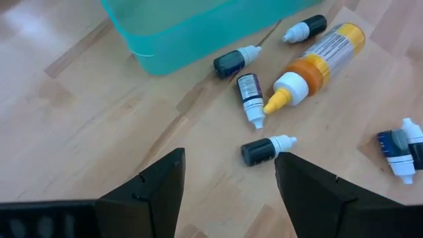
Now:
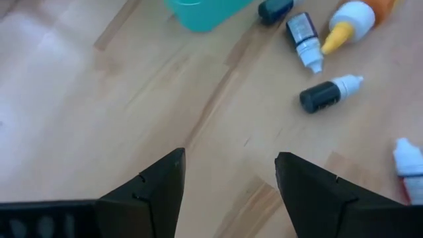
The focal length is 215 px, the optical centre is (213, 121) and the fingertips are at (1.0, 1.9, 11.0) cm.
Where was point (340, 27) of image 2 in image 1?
[280, 92]
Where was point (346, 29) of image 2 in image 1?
[285, 95]
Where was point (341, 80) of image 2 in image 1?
[276, 139]
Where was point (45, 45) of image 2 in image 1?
out of view
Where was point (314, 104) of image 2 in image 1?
[252, 158]
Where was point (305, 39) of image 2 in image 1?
[251, 97]
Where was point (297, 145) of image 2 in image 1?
[234, 193]
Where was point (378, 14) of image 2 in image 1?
[311, 87]
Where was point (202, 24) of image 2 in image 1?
[160, 69]
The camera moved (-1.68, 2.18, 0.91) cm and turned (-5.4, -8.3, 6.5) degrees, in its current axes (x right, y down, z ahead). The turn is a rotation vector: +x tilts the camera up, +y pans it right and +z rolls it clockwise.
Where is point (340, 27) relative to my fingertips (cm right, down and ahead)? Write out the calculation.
Match in image 1: (280, 92)
Lens distortion: small
Corrected for the turn = (280, 92) rotated by (5.4, 8.3, -6.5) degrees = (312, 59)
Disparity in y = 59 − 27 = 32 px
Pixels from centre = 59 − 121 = -62 px
Depth = (focal length × move down − pixels from centre × move ahead) ÷ disparity = (215 × 2.18 − (-62) × 0.91) ÷ 32 = (468.7 − (-56.42)) ÷ 32 = 525.12 ÷ 32 = 16.4 cm
Right of the camera ≈ 9.9 cm
Down from the camera ≈ -7.2 cm
Offset = (right, down, depth) − fingertips = (9.9, -7.2, 16.4) − (1.0, 1.9, 11.0) = (8.9, -9.1, 5.4) cm
Between the fingers? no
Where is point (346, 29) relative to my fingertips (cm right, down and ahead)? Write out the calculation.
Match in image 1: (285, 95)
Lens distortion: small
Corrected for the turn = (285, 95) rotated by (5.4, 8.3, -6.5) degrees = (318, 61)
Disparity in y = 61 − 29 = 32 px
Pixels from centre = 61 − 121 = -60 px
Depth = (focal length × move down − pixels from centre × move ahead) ÷ disparity = (215 × 2.18 − (-60) × 0.91) ÷ 32 = (468.7 − (-54.6)) ÷ 32 = 523.3 ÷ 32 = 16.4 cm
Right of the camera ≈ 10.3 cm
Down from the camera ≈ -7.1 cm
Offset = (right, down, depth) − fingertips = (10.3, -7.1, 16.4) − (1.0, 1.9, 11.0) = (9.3, -9.0, 5.4) cm
Between the fingers? no
